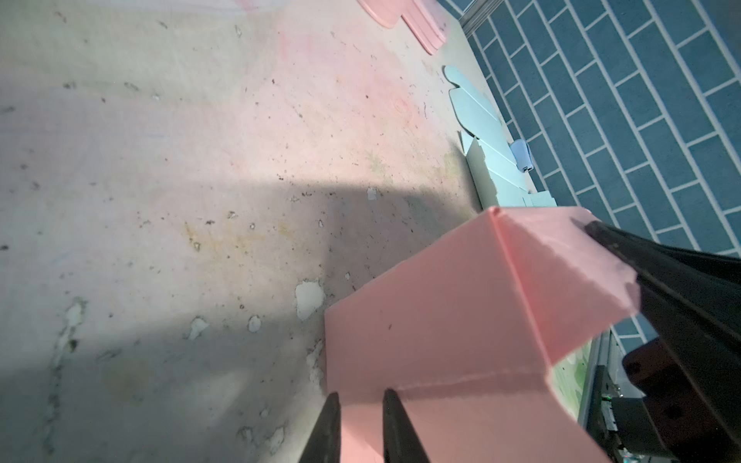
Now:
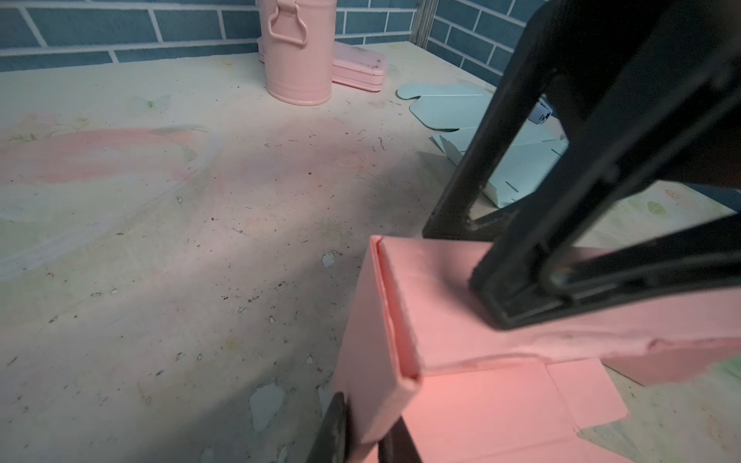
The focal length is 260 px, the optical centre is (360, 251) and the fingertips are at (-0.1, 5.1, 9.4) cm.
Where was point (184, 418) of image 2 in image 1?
[234, 280]
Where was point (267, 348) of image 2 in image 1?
[314, 249]
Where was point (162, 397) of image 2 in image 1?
[212, 250]
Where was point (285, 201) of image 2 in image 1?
[343, 111]
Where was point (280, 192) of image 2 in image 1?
[340, 98]
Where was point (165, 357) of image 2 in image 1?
[217, 208]
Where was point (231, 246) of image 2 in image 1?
[290, 126]
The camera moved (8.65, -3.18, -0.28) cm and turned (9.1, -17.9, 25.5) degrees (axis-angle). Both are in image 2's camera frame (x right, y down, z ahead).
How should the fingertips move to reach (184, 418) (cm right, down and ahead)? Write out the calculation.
In image 1: (234, 280)
Lens distortion: small
Without the rotation = (234, 280) rotated by (-9.1, 17.9, -25.5) degrees = (350, 350)
Shift in x = 350 - 184 = 166 px
Pixels from centre = 350 - 360 = -10 px
Depth = (focal length * move right - pixels from centre * move ahead) / shift = (260 * 8.65 - (-10) * (-0.28)) / 166 = (2249 - 2.8) / 166 = 2246.2 / 166 = 13.5 cm
Right of the camera ≈ -9.1 cm
Down from the camera ≈ 8.0 cm
Offset = (right, down, depth) - fingertips = (-9.1, 8.0, 13.5) - (-0.1, 5.1, 9.4) = (-9.0, 2.9, 4.1) cm
Would closing now pinch that exact spot? no
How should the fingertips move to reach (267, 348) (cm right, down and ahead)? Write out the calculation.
In image 1: (314, 249)
Lens distortion: small
Without the rotation = (314, 249) rotated by (-9.1, 17.9, -25.5) degrees = (406, 292)
Shift in x = 406 - 267 = 139 px
Pixels from centre = 406 - 360 = 46 px
Depth = (focal length * move right - pixels from centre * move ahead) / shift = (260 * 8.65 - 46 * (-0.28)) / 139 = (2249 - (-12.88)) / 139 = 2261.88 / 139 = 16.3 cm
Right of the camera ≈ -5.8 cm
Down from the camera ≈ 5.6 cm
Offset = (right, down, depth) - fingertips = (-5.8, 5.6, 16.3) - (-0.1, 5.1, 9.4) = (-5.7, 0.5, 6.9) cm
Would closing now pinch that exact spot? no
